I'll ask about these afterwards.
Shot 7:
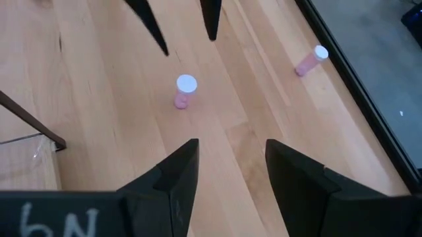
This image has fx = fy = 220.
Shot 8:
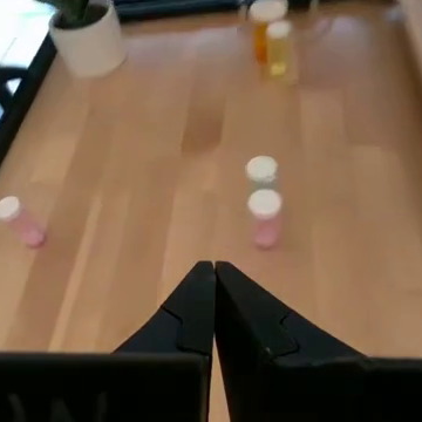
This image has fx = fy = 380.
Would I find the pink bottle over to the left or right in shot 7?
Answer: Right.
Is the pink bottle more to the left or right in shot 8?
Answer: Left.
